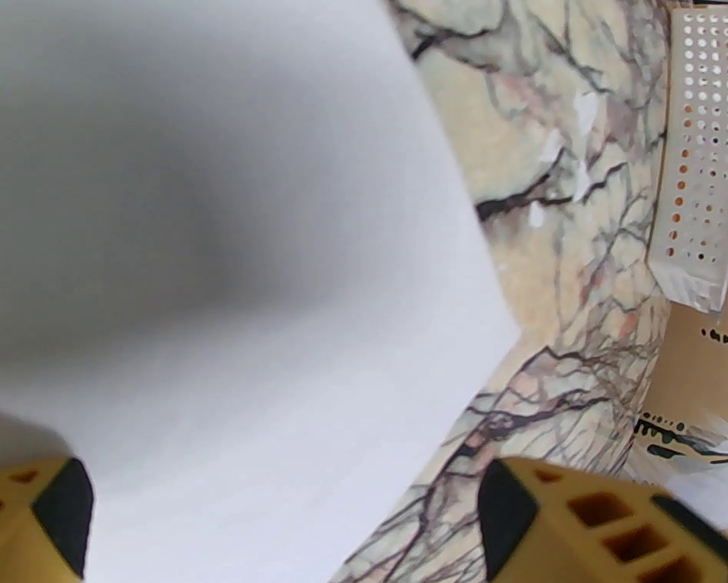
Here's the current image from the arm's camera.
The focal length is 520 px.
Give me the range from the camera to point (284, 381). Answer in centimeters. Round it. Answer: Approx. 13 centimeters
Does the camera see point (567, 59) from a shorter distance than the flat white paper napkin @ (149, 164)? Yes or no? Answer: No
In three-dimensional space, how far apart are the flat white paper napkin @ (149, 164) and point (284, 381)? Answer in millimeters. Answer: Approx. 63 millimeters
